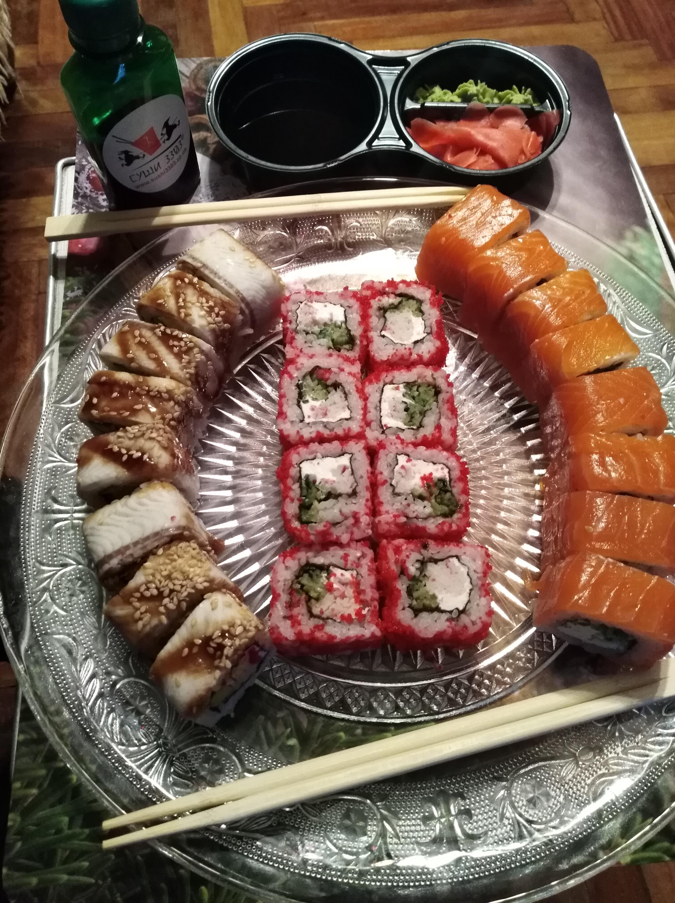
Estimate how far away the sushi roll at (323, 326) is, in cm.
29.9
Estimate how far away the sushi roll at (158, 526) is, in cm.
26.5
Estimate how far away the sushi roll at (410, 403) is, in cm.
29.0
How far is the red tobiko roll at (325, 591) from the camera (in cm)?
25.7
